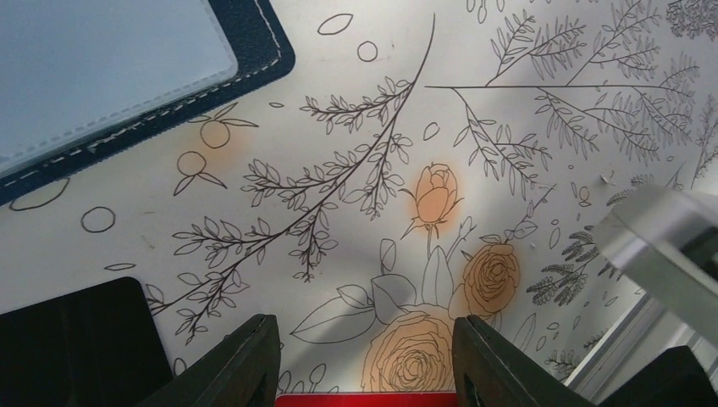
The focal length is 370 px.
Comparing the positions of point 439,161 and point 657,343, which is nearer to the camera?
point 439,161

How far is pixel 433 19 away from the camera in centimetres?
11.1

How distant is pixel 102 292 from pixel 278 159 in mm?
50

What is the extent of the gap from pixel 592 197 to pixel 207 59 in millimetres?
150

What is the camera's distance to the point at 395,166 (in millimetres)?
110

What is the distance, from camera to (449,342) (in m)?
0.125

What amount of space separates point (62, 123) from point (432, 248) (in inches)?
3.87

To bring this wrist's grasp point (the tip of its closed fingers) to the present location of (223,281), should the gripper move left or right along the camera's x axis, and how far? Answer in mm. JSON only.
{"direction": "left", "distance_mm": 36}

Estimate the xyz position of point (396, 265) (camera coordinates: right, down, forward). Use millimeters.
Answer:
(11, 19, 113)

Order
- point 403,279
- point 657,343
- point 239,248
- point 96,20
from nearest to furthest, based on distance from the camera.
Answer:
1. point 96,20
2. point 239,248
3. point 403,279
4. point 657,343

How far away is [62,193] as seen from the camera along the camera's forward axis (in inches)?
3.03

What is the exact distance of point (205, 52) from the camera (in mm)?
78

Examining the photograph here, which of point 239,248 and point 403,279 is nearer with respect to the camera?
point 239,248

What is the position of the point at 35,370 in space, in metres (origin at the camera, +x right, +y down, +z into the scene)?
(-0.069, 0.036, 0.077)

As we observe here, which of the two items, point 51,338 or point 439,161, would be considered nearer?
point 51,338

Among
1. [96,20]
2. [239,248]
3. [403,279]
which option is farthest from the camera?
[403,279]

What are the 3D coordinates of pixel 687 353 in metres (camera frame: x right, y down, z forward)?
(0.116, 0.053, 0.129)

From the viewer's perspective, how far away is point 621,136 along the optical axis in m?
0.154

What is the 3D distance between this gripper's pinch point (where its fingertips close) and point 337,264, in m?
0.021

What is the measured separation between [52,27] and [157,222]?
0.042 metres

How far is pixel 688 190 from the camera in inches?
7.21

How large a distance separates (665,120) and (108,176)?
217 mm

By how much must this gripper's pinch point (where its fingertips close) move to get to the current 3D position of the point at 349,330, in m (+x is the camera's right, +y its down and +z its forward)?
(-0.005, 0.003, 0.013)

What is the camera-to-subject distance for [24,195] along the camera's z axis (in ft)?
0.244

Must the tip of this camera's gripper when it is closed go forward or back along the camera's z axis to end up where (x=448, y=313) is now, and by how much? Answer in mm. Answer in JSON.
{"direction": "forward", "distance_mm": 28}

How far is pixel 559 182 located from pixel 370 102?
8.5 centimetres

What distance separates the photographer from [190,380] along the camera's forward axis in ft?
0.206
